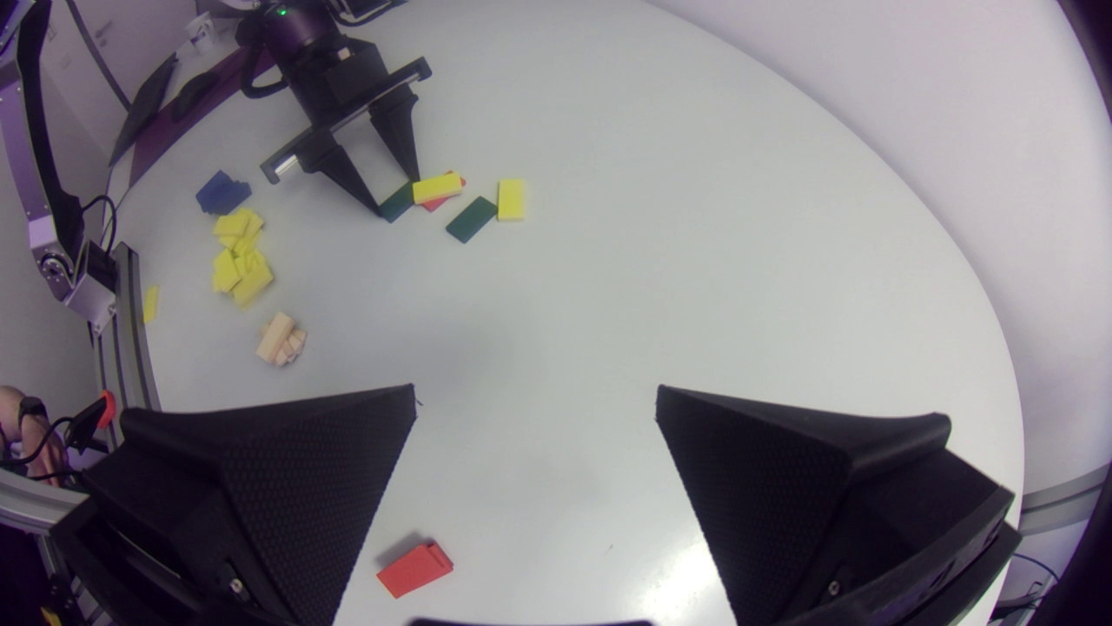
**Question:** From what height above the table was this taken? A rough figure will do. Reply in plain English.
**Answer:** The camera is at 264 mm.

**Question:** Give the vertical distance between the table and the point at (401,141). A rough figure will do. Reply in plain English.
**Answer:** It's 47 mm up.

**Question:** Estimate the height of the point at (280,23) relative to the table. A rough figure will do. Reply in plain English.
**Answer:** Its height is 174 mm.

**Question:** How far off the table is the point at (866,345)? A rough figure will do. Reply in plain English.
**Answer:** It's 0 mm up.

